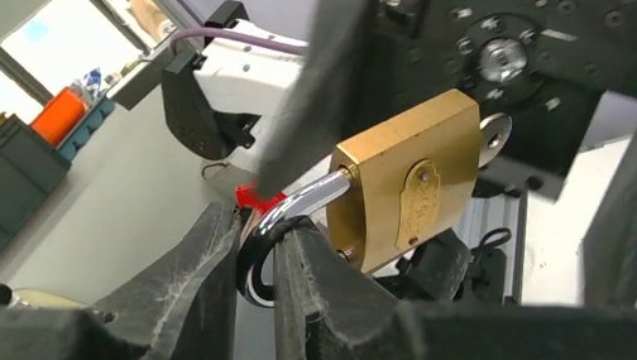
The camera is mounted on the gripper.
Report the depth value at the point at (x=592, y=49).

19 centimeters

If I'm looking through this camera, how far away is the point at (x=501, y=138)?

21 centimeters

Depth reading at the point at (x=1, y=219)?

208 centimeters

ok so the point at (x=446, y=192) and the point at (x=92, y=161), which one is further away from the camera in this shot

the point at (x=92, y=161)

